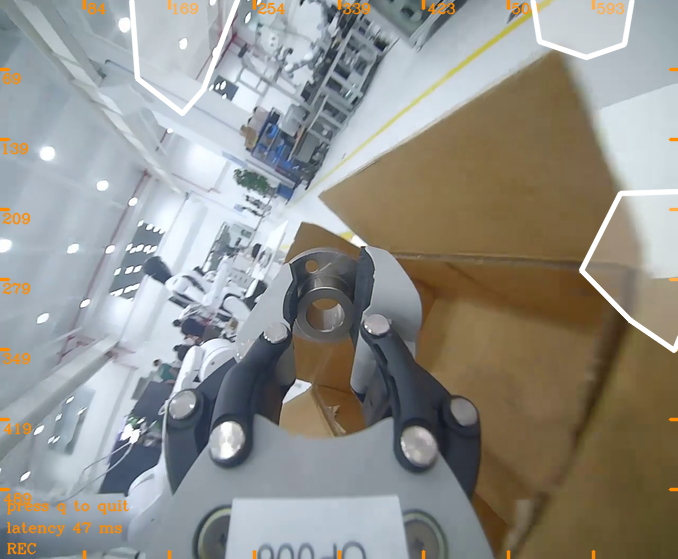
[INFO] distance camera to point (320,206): 14 feet
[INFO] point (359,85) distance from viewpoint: 15 feet
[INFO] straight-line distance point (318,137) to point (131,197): 18 feet
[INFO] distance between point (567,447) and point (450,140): 1 foot
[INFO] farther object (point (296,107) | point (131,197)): point (131,197)
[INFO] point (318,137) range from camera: 18 feet
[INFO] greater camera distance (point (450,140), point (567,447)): point (567,447)
